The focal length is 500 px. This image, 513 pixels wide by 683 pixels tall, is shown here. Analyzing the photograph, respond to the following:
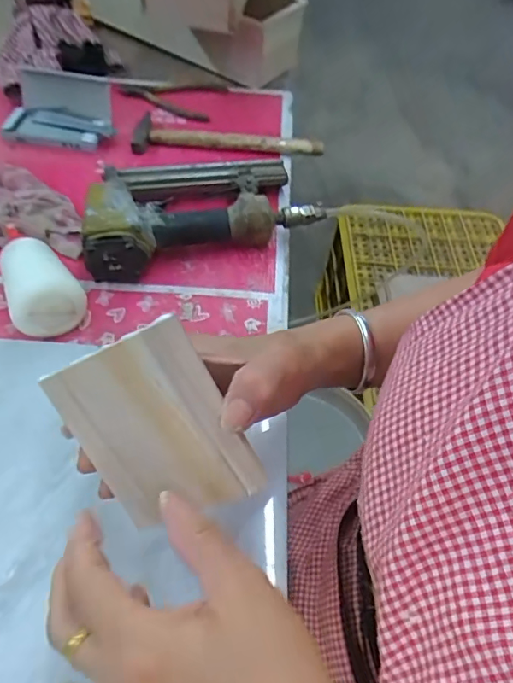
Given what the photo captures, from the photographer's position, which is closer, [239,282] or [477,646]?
[477,646]

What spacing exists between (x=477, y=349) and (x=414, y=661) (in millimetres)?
122

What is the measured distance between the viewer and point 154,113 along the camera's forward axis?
70.3 centimetres

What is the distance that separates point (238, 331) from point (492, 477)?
32.8 cm

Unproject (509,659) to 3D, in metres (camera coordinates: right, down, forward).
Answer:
(0.076, 0.096, 0.150)

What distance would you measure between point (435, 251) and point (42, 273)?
0.934 m

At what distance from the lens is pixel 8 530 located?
0.351 m

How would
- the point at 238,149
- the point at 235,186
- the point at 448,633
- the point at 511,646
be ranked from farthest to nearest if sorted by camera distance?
the point at 238,149 → the point at 235,186 → the point at 448,633 → the point at 511,646

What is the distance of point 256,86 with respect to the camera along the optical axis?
2.497ft

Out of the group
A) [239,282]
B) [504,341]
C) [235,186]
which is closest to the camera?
[504,341]

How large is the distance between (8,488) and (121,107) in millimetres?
527

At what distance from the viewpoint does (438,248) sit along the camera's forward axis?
1148 millimetres

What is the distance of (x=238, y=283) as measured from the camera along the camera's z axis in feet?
1.690

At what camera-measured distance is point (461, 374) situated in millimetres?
209

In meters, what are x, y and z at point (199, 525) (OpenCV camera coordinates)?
(-0.028, 0.090, 0.242)

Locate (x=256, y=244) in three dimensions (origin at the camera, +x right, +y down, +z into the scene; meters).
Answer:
(0.000, -0.105, 0.540)

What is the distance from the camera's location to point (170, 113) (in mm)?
707

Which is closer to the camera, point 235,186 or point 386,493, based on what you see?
point 386,493

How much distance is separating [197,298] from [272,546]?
0.250 meters

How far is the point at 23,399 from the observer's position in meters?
0.407

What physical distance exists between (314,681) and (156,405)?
0.146m

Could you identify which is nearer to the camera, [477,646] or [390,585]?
[477,646]

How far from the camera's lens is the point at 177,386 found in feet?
0.866
